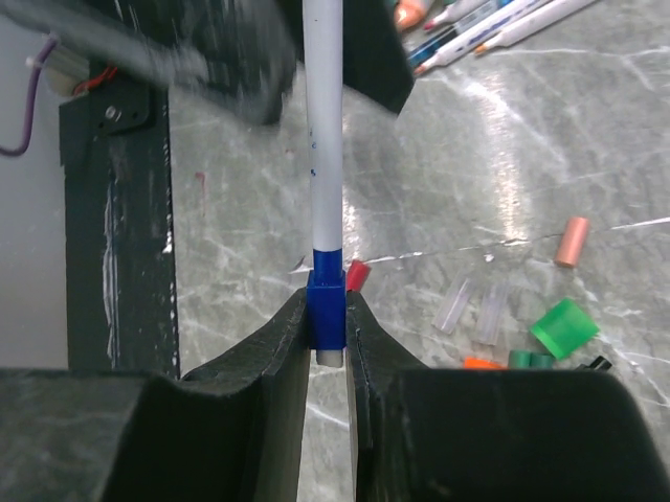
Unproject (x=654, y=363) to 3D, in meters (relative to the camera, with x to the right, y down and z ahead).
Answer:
(0.187, 0.069, 0.244)

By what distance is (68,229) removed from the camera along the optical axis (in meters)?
0.39

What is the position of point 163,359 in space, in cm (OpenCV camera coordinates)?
(-15.2, 9.4, 34.7)

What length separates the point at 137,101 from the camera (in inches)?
14.89

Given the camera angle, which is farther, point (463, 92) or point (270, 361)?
point (463, 92)

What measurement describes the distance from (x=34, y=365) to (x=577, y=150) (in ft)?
1.63

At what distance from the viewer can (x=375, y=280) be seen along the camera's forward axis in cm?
30.0

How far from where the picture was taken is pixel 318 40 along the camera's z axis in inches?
3.96

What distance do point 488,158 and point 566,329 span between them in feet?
0.40

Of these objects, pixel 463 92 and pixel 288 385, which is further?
pixel 463 92

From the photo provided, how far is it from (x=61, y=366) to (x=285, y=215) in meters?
0.26

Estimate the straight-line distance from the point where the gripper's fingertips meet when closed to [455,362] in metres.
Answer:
0.16

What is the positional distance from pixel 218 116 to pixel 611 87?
0.980ft

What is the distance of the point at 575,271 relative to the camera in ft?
0.86

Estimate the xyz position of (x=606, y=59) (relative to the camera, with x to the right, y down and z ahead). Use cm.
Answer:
(17.4, -12.5, 26.9)

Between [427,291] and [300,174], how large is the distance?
0.13 meters

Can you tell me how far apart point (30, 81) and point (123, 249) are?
0.22 metres

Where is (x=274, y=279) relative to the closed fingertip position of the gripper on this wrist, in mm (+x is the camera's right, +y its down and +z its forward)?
(-48, 6, 176)

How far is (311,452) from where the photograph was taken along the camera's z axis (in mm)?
301

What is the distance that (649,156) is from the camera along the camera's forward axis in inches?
10.07

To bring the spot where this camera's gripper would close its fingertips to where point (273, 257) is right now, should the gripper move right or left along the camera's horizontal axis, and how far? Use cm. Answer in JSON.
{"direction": "left", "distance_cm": 4.9}

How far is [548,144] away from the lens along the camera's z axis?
10.81 inches

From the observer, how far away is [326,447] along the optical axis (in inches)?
11.75

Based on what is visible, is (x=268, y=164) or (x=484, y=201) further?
(x=268, y=164)

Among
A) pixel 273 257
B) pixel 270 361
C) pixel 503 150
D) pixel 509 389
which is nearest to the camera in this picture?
pixel 509 389

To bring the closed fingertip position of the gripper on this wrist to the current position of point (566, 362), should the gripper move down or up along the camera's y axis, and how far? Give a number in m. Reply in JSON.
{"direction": "down", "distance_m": 0.053}

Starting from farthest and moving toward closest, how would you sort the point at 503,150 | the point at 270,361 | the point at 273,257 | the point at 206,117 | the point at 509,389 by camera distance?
the point at 206,117
the point at 273,257
the point at 503,150
the point at 270,361
the point at 509,389
